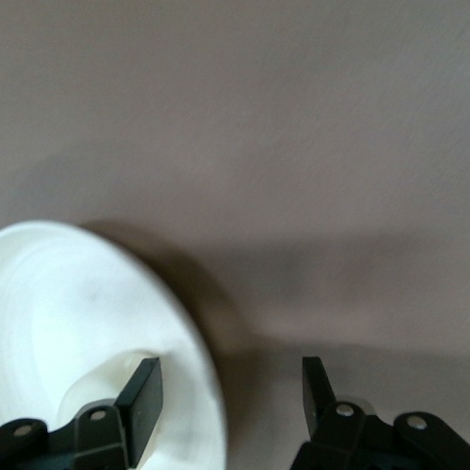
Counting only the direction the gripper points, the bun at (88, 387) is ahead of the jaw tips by 15 mm.
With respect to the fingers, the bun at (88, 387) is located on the left.
